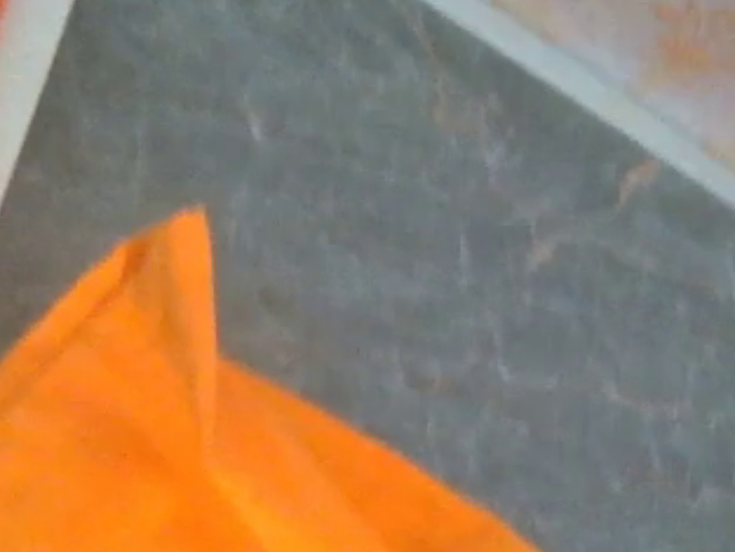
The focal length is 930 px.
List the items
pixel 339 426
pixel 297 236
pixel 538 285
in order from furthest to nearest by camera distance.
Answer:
pixel 538 285 > pixel 297 236 > pixel 339 426

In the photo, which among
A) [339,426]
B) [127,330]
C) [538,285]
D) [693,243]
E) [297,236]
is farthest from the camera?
[693,243]

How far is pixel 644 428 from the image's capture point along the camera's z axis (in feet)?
1.36

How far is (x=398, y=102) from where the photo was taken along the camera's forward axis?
1.367 ft

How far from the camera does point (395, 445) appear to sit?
367mm

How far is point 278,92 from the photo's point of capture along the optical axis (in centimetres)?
39.6

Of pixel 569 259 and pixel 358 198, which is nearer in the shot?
pixel 358 198

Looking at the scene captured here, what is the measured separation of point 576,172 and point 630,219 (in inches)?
1.42

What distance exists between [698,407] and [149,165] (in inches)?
10.69

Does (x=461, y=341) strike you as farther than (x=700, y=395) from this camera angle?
No

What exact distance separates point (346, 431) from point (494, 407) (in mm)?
74

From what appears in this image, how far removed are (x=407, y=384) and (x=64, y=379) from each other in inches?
5.41

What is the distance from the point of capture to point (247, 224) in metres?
0.37

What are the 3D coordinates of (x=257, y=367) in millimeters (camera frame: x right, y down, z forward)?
(-42, 35, 355)

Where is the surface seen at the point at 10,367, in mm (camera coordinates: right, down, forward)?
(-110, 29, 294)

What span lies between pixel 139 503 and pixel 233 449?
5.8cm

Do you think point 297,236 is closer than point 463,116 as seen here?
Yes

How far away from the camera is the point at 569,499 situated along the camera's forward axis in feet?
1.28

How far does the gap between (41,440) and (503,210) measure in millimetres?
224

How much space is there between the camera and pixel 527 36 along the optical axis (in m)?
0.46

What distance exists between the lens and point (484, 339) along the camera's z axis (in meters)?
0.40

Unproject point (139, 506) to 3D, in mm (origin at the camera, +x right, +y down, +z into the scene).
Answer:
(-73, 74, 297)

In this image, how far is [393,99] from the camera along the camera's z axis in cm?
41.7
